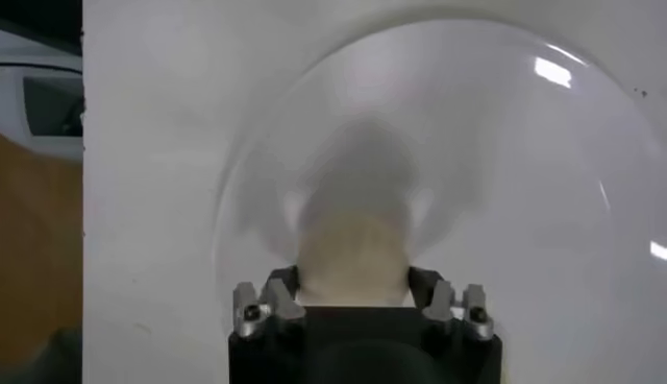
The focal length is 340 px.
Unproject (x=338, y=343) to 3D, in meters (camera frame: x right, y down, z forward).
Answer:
(0.000, 0.060, 0.137)

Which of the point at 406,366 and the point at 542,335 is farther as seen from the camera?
the point at 542,335

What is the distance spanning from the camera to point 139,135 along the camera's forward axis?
23.5 centimetres

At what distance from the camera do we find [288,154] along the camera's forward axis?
222mm

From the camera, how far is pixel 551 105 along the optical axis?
22.2cm

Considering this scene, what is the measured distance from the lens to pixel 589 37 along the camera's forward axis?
0.237 meters

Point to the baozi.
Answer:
(349, 256)

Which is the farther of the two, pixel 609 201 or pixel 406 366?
pixel 609 201

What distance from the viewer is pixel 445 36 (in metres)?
0.209

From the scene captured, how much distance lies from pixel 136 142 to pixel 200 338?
0.145m

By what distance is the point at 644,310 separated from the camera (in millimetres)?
233

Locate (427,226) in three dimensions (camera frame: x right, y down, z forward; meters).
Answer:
(0.063, 0.023, 0.239)

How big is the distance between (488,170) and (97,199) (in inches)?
10.74

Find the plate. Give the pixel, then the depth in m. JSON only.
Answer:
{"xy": [500, 157], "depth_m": 0.235}

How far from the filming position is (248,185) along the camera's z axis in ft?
0.727

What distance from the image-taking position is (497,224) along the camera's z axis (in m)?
0.239

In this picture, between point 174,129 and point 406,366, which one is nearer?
point 406,366

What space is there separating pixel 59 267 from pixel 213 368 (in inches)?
35.66

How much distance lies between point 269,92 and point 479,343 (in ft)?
0.638
